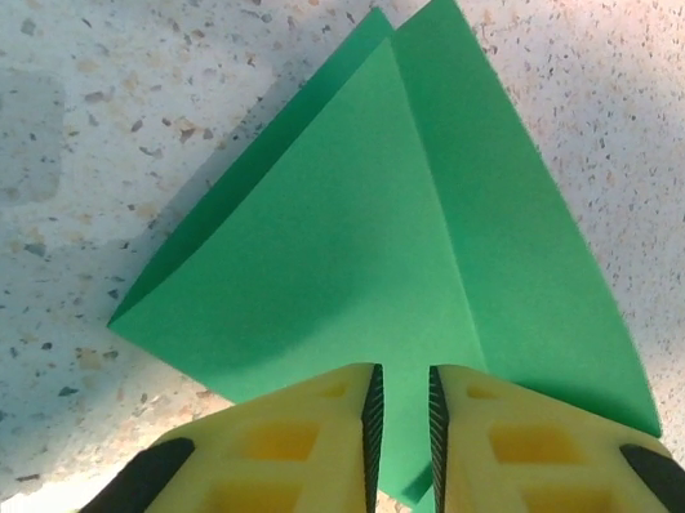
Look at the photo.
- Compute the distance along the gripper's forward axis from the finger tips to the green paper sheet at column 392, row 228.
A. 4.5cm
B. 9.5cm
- A. 4.5cm
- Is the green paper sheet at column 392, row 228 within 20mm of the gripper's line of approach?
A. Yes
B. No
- A. Yes
